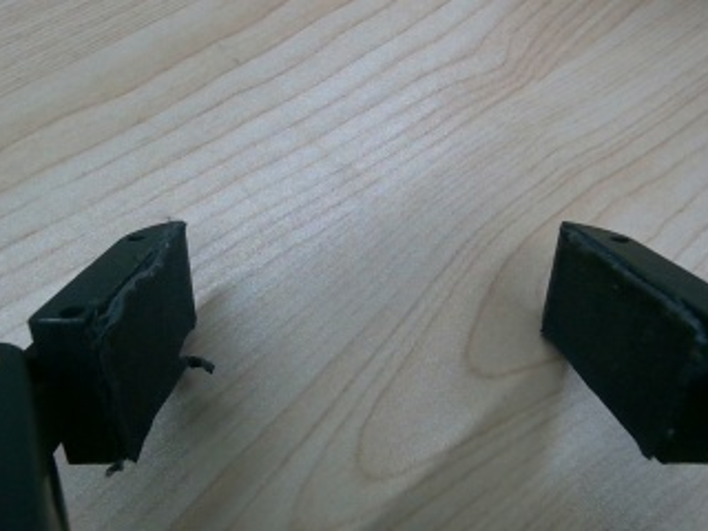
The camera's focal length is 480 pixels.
From where the picture was taken, the spot at pixel (622,133) is about 0.127m away.
The spot at pixel (675,155) has a depth from the camera of 0.124m.
The spot at pixel (206,45) is at a depth of 0.135m.
Relative to the camera, the spot at pixel (321,412) sits at a depth of 0.094m.
